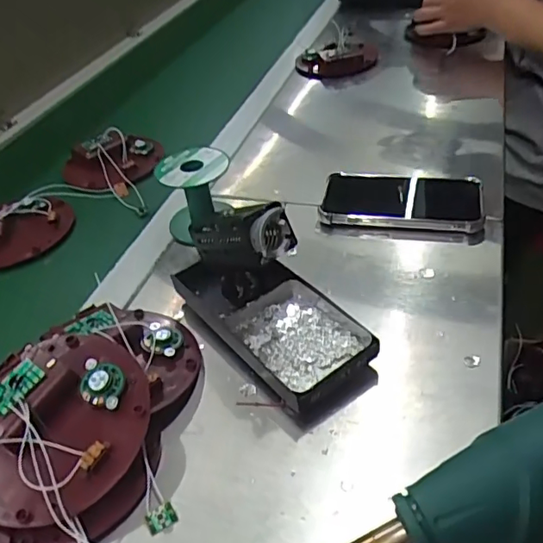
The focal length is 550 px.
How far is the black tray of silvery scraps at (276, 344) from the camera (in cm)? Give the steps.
Opposite edges: (195, 262), (331, 411)
True span: about 15.3 cm
Apparent span = sqrt((331 - 195)^2 + (411 - 262)^2) = 202 px
Depth = focal length * true span / apparent span = 550 * 15.3 / 202 = 41.7 cm
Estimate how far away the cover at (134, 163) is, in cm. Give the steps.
Opposite edges: (62, 171), (164, 150)
True span: about 12.4 cm
Apparent span = sqrt((164 - 62)^2 + (171 - 150)^2) = 104 px
Depth = focal length * true span / apparent span = 550 * 12.4 / 104 = 65.6 cm
